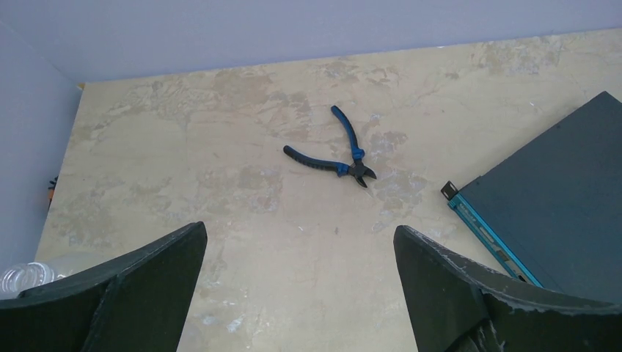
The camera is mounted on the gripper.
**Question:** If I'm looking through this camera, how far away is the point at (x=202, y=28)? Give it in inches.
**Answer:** Looks like 21.0 inches.

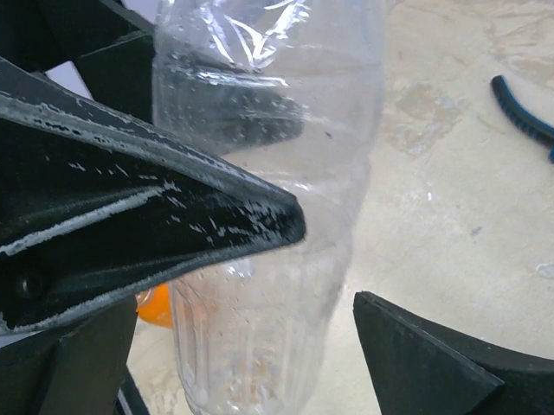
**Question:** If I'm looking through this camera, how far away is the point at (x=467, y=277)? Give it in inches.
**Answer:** Looks like 13.1 inches.

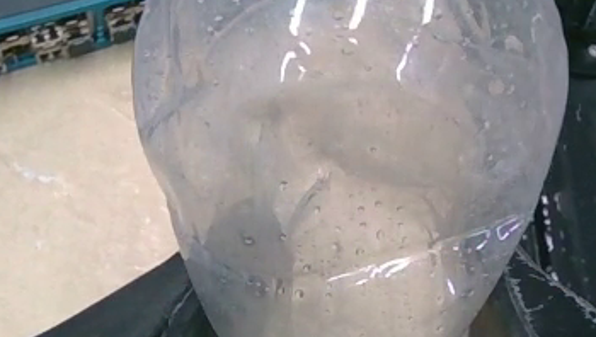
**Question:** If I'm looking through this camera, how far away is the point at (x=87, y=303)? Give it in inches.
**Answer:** Looks like 14.0 inches.

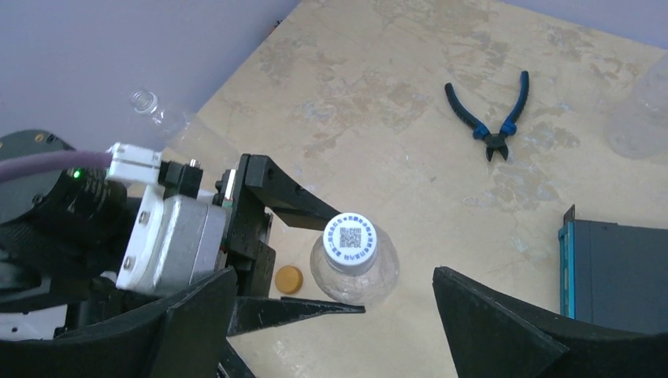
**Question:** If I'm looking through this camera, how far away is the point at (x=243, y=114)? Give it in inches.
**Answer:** Looks like 25.9 inches.

